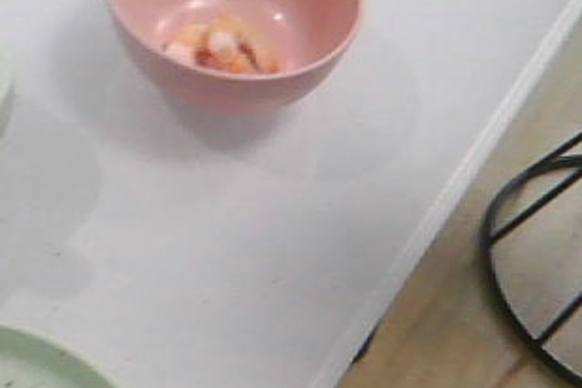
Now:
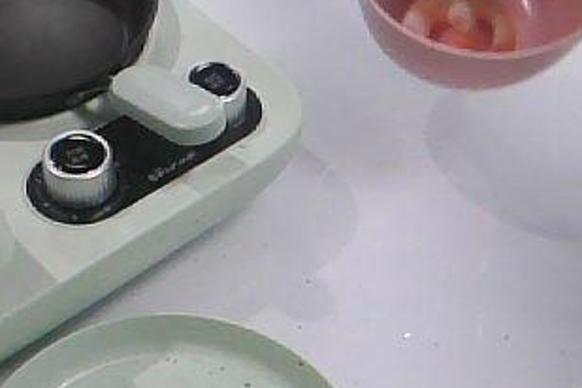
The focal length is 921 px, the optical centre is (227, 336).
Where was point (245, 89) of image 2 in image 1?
out of view
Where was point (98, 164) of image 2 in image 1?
out of view
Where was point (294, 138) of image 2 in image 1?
[8, 99]
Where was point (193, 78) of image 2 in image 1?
out of view
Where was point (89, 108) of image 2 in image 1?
out of view
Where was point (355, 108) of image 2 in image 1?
[78, 46]
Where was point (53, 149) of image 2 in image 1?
out of view
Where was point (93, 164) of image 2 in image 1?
out of view
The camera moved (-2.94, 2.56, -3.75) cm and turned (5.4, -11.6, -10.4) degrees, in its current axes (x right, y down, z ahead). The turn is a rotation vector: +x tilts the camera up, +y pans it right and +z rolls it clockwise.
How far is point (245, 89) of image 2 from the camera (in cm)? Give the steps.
Match in image 1: out of view, so can't triangulate
Depth by eye ~ 46.7 cm
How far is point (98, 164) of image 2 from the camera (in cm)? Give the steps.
Match in image 1: out of view, so can't triangulate
Depth by eye ~ 43.0 cm
